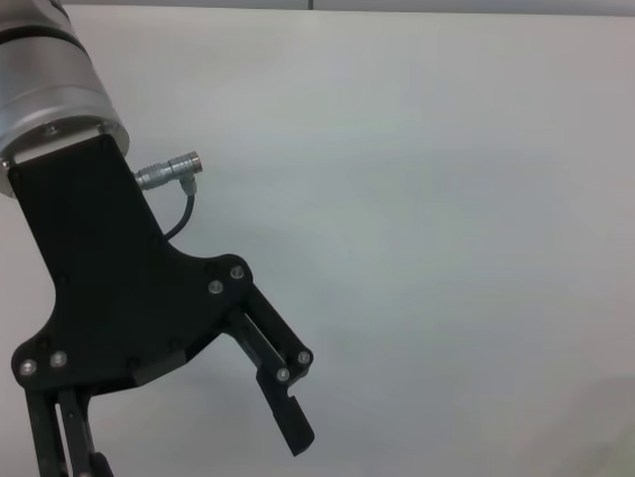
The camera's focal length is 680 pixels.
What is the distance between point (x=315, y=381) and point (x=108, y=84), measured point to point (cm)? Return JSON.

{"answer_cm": 29.2}

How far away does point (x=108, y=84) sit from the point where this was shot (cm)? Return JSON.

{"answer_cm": 53.2}

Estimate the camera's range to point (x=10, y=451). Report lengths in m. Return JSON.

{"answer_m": 0.368}

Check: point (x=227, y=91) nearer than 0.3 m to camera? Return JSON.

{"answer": false}

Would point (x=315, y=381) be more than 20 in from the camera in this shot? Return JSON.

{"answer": false}

